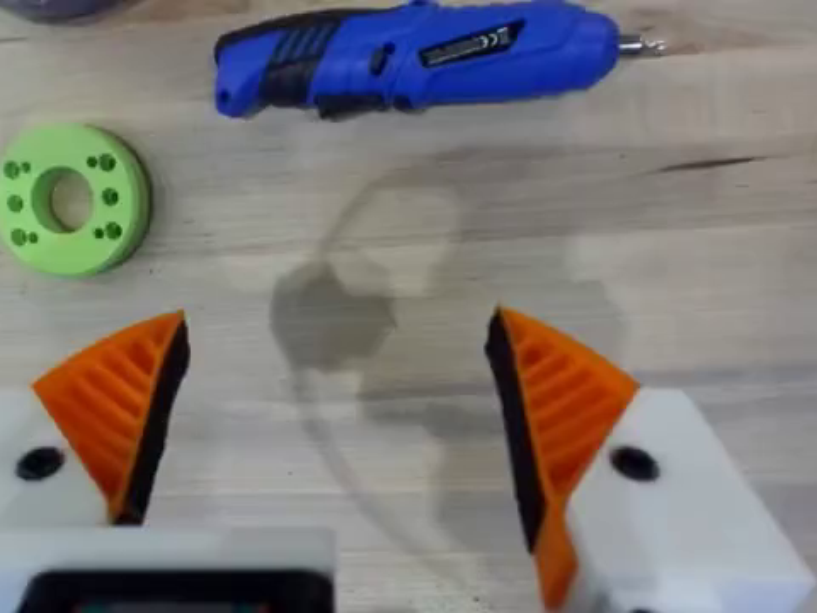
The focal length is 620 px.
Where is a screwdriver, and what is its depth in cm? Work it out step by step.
Position in the image: (416, 60)
Opposite edges: (215, 75), (619, 35)
Size in pixels = sqrt((619 - 215)**2 + (75 - 35)**2) = 406 px
True size ~ 20.1 cm
Depth = focal length * true size / size in pixels = 620 * 20.1 / 406 = 30.7 cm
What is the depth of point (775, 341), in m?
0.339
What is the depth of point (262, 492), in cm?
38.2
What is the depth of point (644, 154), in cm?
33.7
